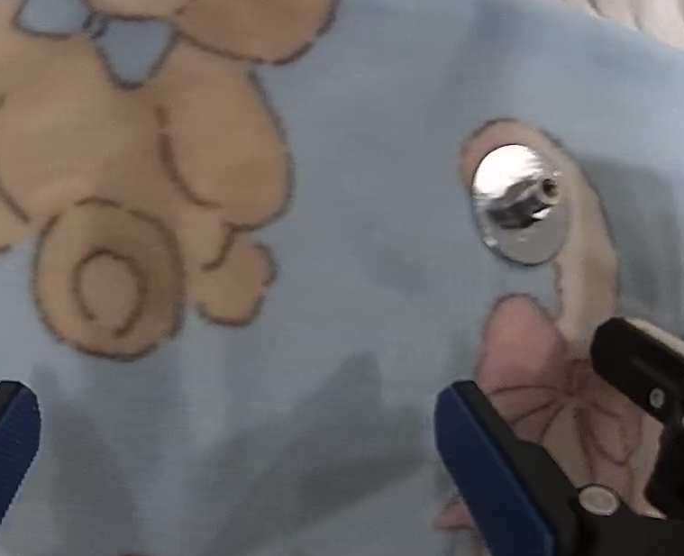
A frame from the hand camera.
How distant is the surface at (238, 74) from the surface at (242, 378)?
8.0 centimetres
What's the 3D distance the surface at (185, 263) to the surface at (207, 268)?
0.6 centimetres
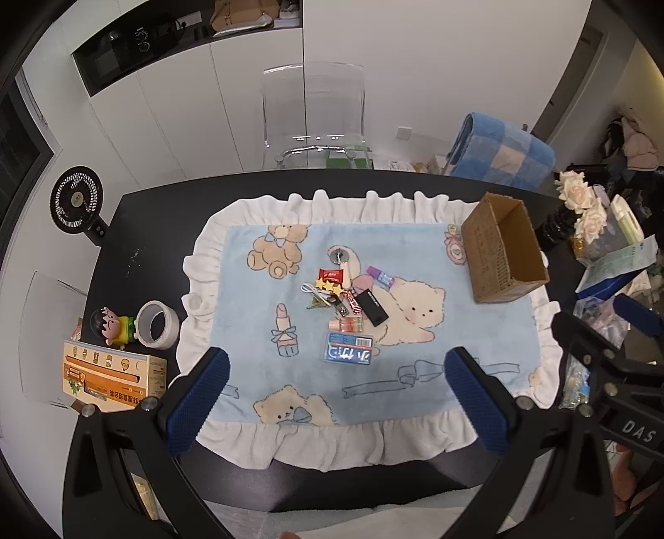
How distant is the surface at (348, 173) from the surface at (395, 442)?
62.4 centimetres
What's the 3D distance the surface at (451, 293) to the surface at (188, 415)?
51.7 centimetres
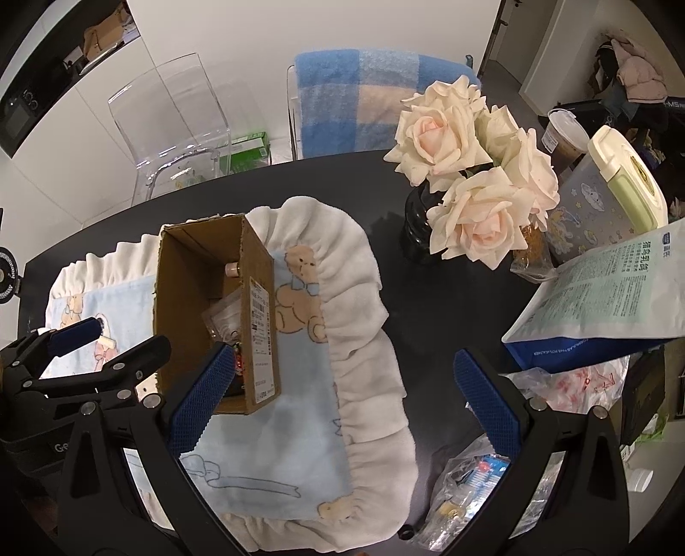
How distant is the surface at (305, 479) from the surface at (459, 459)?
21.2 centimetres
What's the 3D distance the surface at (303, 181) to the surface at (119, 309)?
42.7 centimetres
